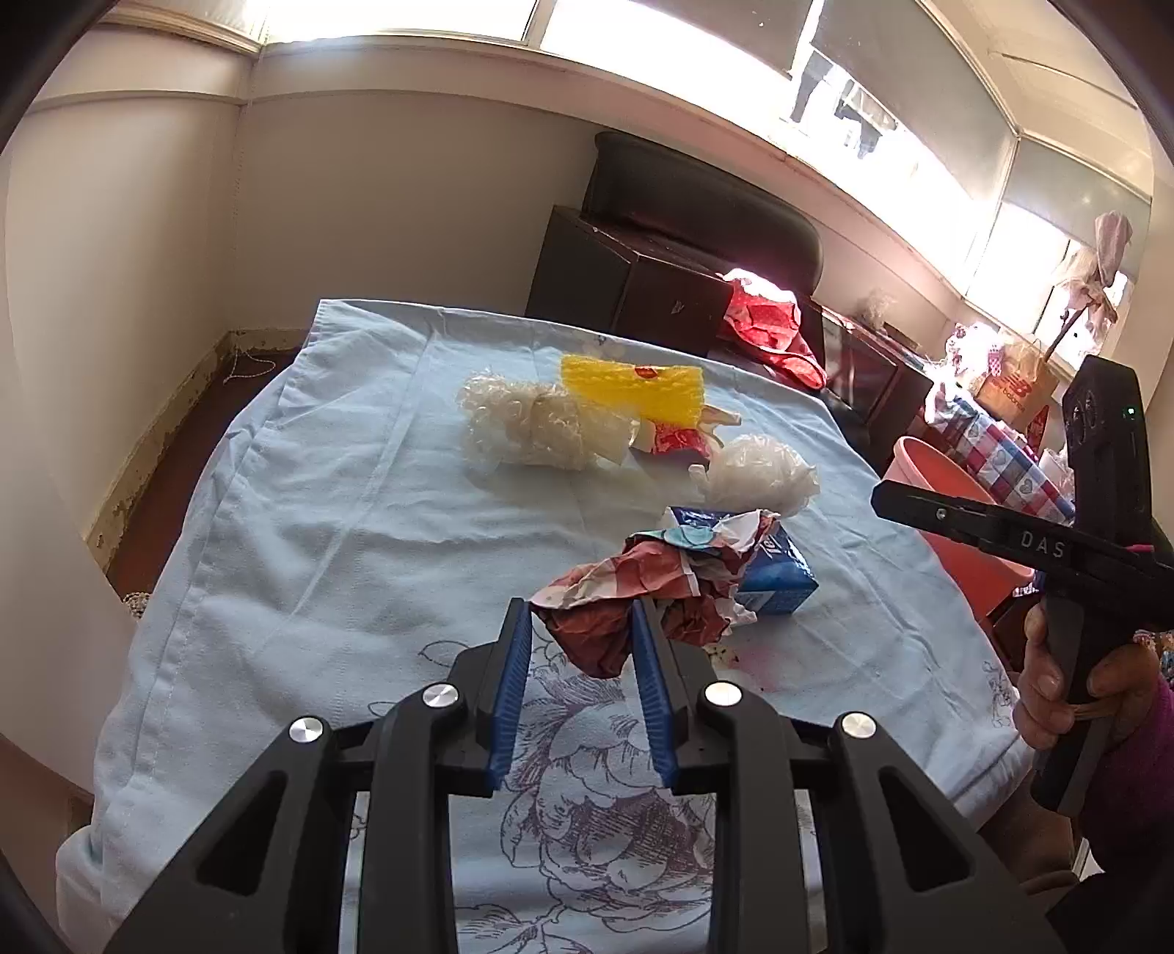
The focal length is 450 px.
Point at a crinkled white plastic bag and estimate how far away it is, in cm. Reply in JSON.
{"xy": [519, 422], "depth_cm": 23.3}
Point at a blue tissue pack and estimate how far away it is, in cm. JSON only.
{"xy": [776, 584], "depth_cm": 19.7}
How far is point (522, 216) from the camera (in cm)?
109.1
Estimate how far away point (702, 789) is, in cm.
6.4
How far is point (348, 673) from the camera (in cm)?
13.3
